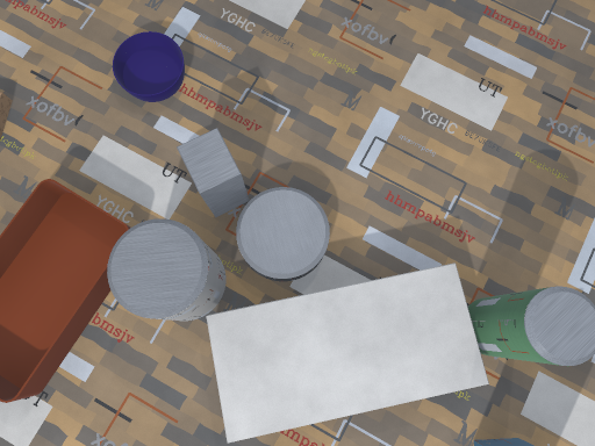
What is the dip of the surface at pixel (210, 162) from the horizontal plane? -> approx. 0°
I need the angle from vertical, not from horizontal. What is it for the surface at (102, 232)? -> approx. 90°
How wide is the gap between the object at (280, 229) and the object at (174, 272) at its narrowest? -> approx. 0.020 meters
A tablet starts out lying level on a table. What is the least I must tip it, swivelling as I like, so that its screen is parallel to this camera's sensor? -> approx. 12°
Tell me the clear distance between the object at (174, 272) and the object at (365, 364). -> approx. 0.006 meters
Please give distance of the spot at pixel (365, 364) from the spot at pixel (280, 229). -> approx. 0.137 meters
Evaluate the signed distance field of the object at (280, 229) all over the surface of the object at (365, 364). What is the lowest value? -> approx. 0.018 meters
